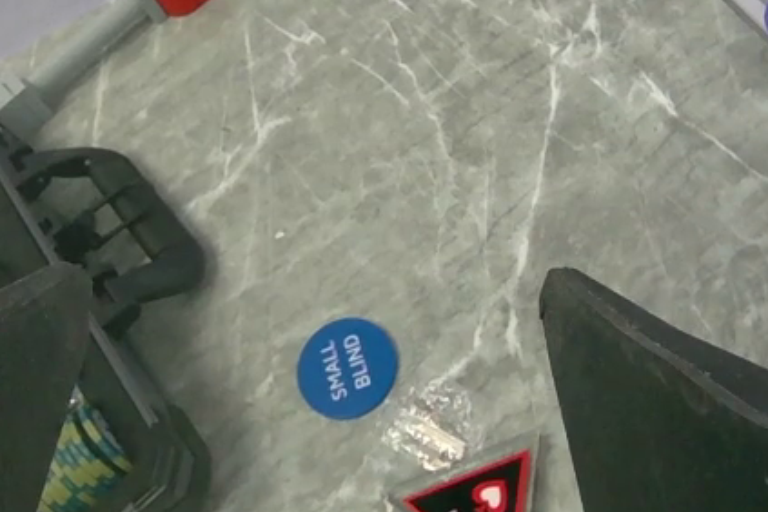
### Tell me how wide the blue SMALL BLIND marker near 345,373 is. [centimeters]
4.7 cm, roughly.

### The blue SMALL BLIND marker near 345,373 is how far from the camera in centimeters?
Estimated at 37.0 cm.

